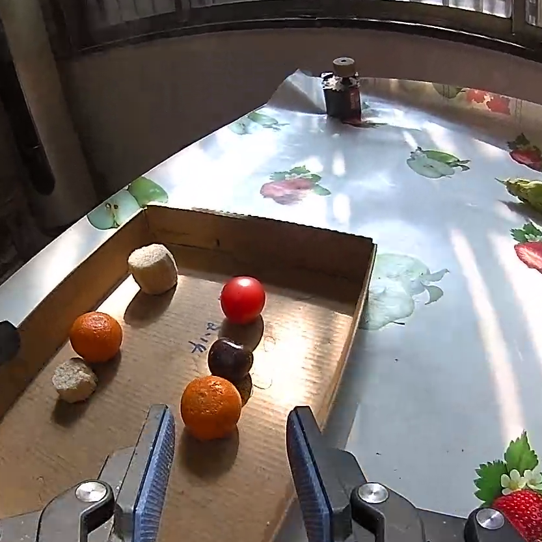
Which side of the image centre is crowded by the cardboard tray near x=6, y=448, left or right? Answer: left
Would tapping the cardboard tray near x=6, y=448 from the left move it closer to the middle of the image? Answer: yes
